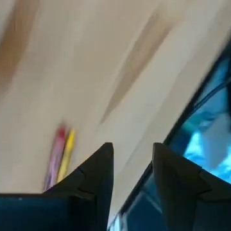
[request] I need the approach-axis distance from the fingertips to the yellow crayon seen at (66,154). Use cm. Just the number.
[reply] 6.8
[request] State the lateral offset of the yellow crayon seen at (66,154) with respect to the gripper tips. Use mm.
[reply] 55 left
